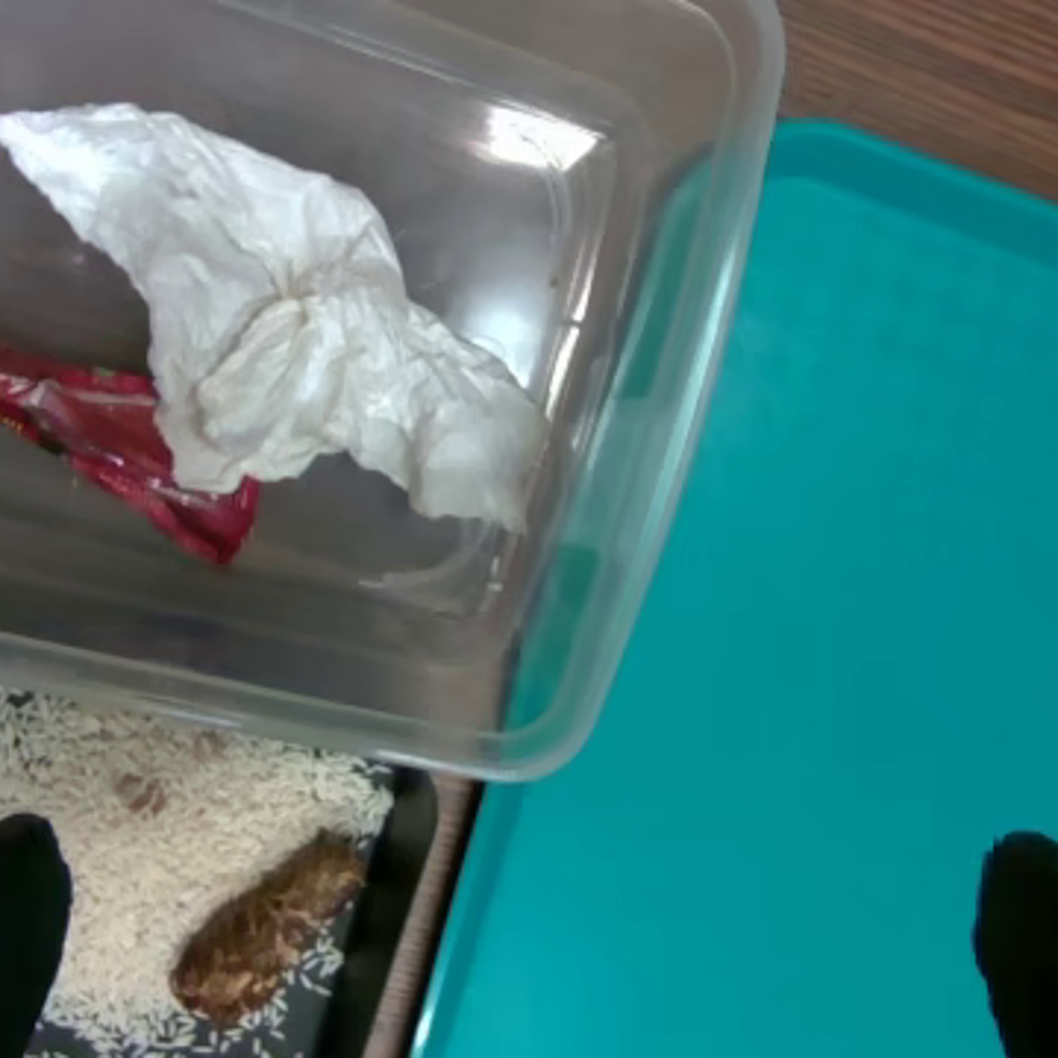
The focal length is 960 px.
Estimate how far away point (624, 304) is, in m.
0.300
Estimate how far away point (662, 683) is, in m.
0.331
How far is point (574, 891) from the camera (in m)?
0.338
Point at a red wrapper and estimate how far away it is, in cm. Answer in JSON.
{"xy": [83, 409], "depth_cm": 25.5}
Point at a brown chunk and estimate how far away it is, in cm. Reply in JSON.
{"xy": [260, 930], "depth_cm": 30.3}
